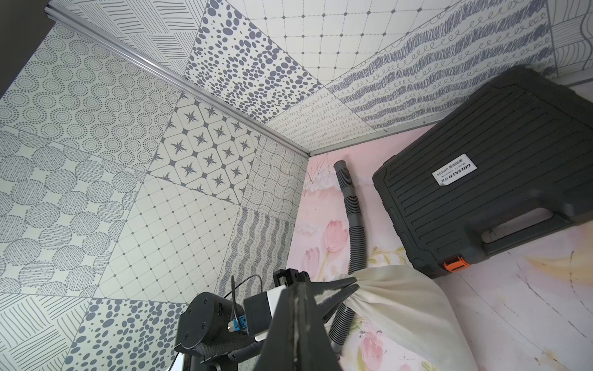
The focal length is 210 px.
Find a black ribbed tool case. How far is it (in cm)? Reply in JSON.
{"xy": [507, 151], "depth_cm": 38.2}
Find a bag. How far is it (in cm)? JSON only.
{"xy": [410, 318], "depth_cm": 35.5}
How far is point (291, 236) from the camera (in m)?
1.00
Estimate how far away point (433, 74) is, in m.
0.49
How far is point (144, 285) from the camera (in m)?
0.66
